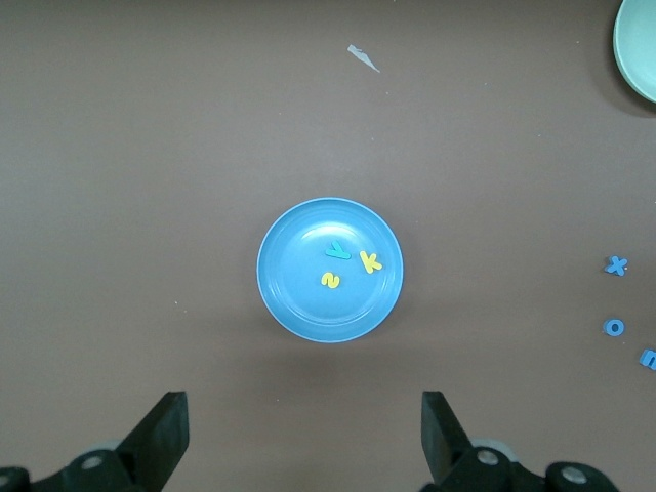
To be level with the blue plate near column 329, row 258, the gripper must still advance 15.3 in.
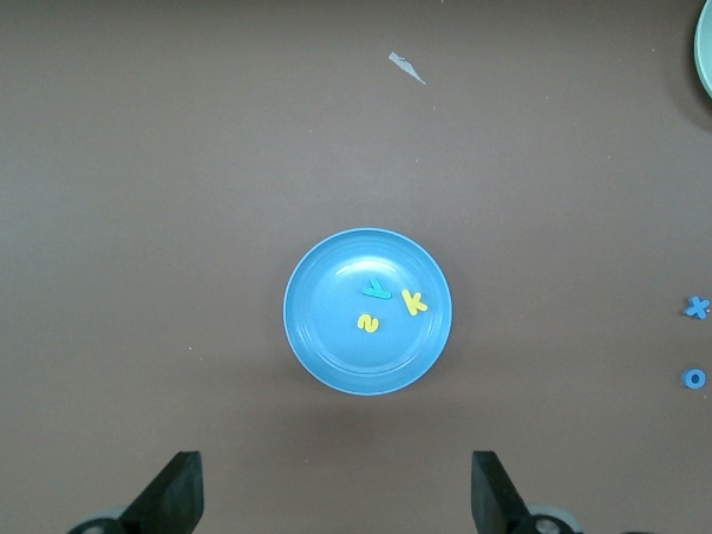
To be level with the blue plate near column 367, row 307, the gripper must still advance 15.4 in.
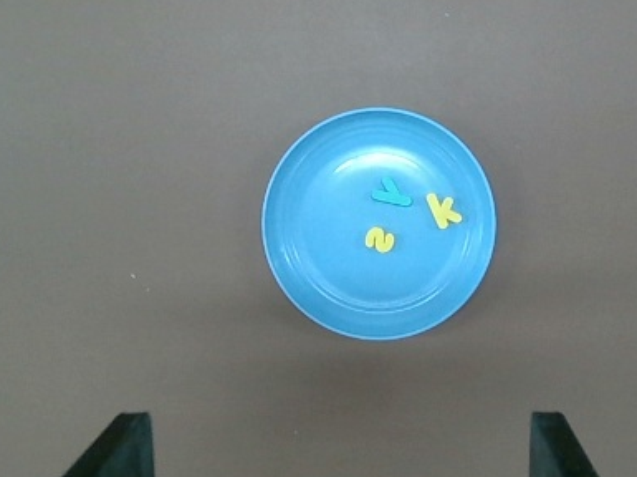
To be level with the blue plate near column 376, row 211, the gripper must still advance 15.6 in.
